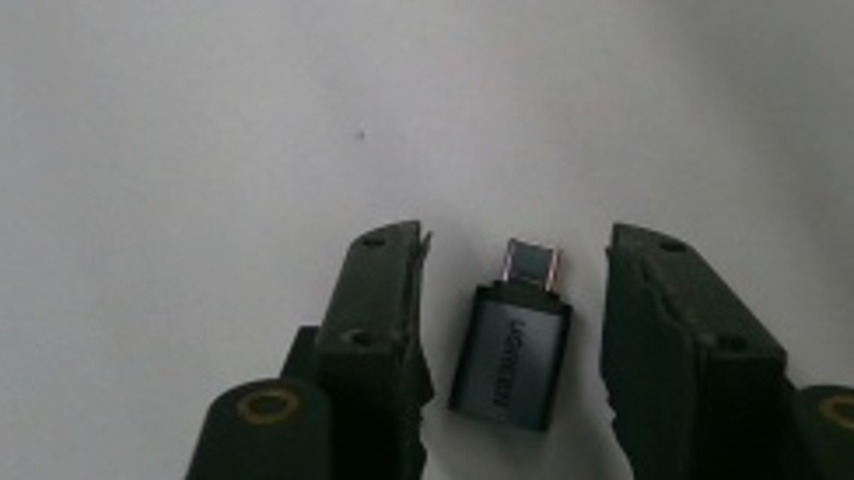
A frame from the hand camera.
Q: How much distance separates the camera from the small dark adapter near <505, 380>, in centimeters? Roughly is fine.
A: 11cm
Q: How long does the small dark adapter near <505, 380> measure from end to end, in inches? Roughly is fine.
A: 1in
